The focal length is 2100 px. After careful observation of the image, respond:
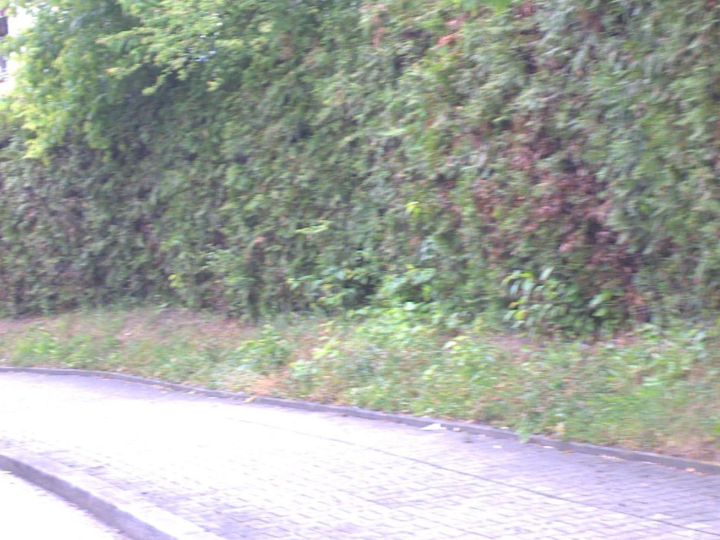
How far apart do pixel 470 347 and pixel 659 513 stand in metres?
5.36

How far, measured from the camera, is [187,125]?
2023 cm

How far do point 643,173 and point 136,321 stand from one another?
11.0 meters

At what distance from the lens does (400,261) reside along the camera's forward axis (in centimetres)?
1623

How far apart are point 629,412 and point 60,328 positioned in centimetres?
1321

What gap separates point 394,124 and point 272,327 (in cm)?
368

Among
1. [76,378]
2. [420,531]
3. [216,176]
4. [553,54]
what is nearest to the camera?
[420,531]

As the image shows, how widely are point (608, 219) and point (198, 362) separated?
23.9ft

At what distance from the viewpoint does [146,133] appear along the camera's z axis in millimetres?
20945

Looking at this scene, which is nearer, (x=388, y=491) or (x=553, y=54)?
(x=388, y=491)

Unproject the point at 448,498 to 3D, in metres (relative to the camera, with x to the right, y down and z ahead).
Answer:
(0.43, 1.10, 10.21)

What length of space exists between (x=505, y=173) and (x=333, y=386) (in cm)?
257

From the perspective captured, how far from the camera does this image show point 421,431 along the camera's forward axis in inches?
526

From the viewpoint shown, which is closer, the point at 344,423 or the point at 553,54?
the point at 553,54

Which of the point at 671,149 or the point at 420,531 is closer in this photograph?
the point at 420,531

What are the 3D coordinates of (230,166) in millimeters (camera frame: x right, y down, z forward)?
(-1178, -939, 19218)

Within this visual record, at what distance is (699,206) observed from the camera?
10985 mm

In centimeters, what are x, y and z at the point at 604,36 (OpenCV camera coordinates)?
(142, -134, 1213)

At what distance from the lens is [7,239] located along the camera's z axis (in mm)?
24638

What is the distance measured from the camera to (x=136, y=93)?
2027 centimetres

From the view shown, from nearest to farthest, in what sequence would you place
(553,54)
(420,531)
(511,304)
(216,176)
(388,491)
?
(420,531)
(388,491)
(553,54)
(511,304)
(216,176)

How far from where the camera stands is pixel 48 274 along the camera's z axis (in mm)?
23762

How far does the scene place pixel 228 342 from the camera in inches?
767
